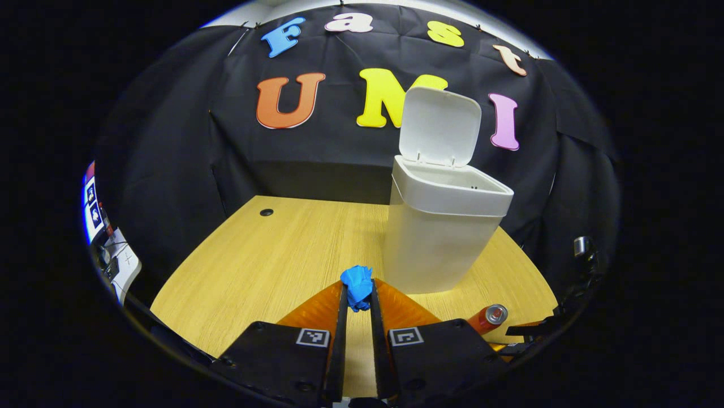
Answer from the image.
What is the depth value of pixel column 476, row 200? Answer: 214 mm
closest to cam between pixel column 261, row 256 and pixel column 440, row 105? Answer: Pixel column 440, row 105
Compare the depth of pixel column 404, row 271 and pixel column 376, row 191. Which is farther? Answer: Pixel column 376, row 191
Distance of pixel column 355, row 210 from the lens? Answer: 741 mm
Are the camera and pixel column 299, row 110 separated by more than 390 mm? Answer: Yes
Any idea how far pixel column 299, row 110 is from pixel column 376, row 191? Answer: 530 mm
